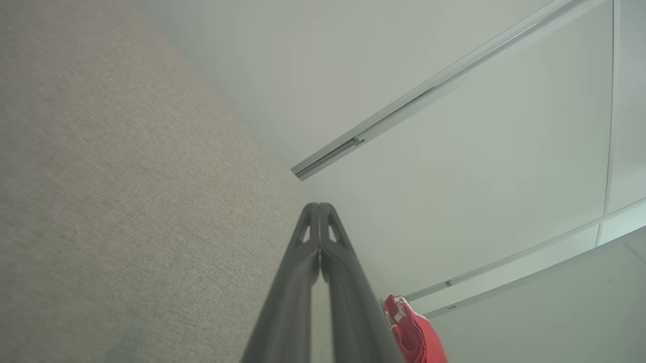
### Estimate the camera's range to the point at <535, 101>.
727 mm

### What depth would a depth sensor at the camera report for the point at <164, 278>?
168 mm

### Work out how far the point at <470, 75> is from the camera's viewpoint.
682 mm

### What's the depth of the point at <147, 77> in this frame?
244 mm

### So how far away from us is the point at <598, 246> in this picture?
860 mm

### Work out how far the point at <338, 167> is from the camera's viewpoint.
850 mm

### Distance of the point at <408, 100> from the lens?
722 mm

